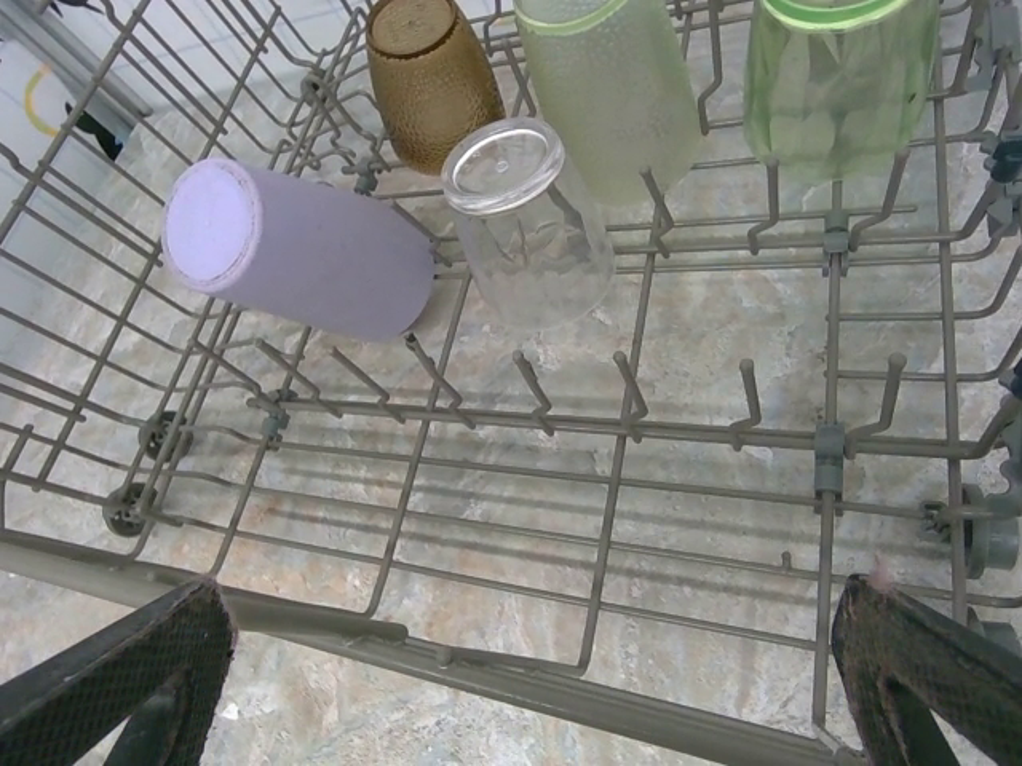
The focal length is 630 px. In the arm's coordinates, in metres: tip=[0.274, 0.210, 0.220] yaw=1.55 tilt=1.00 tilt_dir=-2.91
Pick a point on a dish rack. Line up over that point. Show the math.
Dish rack: at (240, 431)
Spot straight below the gripper: (708, 681)
Error right in the picture ≈ -0.291 m
Error up in the picture ≈ 0.162 m
Picture right, in the arm's axes = (cos(yaw), sin(yaw)) = (cos(1.55), sin(1.55)) = (0.021, 1.000)
Picture up, in the arm's axes = (-sin(yaw), cos(yaw)) = (-1.000, 0.021)
Move = error right × picture right + error up × picture up = -0.291 × (0.021, 1.000) + 0.162 × (-1.000, 0.021) = (-0.168, -0.288) m
New position = tip + move = (0.274, 0.210) + (-0.168, -0.288) = (0.106, -0.078) m
Length of the move = √((-0.168)² + (-0.288)²) = 0.333 m
Lined up before moving (within 0.02 m)? 0.333 ≥ 0.02, so no
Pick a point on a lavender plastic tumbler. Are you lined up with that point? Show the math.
Lavender plastic tumbler: at (321, 256)
Spot straight below the gripper: (708, 681)
Error right in the picture ≈ -0.138 m
Error up in the picture ≈ 0.181 m
Picture right, in the arm's axes = (cos(yaw), sin(yaw)) = (cos(1.55), sin(1.55)) = (0.021, 1.000)
Picture up, in the arm's axes = (-sin(yaw), cos(yaw)) = (-1.000, 0.021)
Move = error right × picture right + error up × picture up = -0.138 × (0.021, 1.000) + 0.181 × (-1.000, 0.021) = (-0.184, -0.134) m
New position = tip + move = (0.274, 0.210) + (-0.184, -0.134) = (0.090, 0.076) m
Length of the move = √((-0.184)² + (-0.134)²) = 0.228 m
Lined up (within 0.02 m)? 0.228 ≥ 0.02, so no
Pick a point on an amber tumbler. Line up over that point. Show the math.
Amber tumbler: at (431, 72)
Spot straight below the gripper: (708, 681)
Error right in the picture ≈ -0.082 m
Error up in the picture ≈ 0.278 m
Picture right, in the arm's axes = (cos(yaw), sin(yaw)) = (cos(1.55), sin(1.55)) = (0.021, 1.000)
Picture up, in the arm's axes = (-sin(yaw), cos(yaw)) = (-1.000, 0.021)
Move = error right × picture right + error up × picture up = -0.082 × (0.021, 1.000) + 0.278 × (-1.000, 0.021) = (-0.280, -0.076) m
New position = tip + move = (0.274, 0.210) + (-0.280, -0.076) = (-0.006, 0.134) m
Length of the move = √((-0.280)² + (-0.076)²) = 0.290 m
Lined up before moving (within 0.02 m)? 0.290 ≥ 0.02, so no
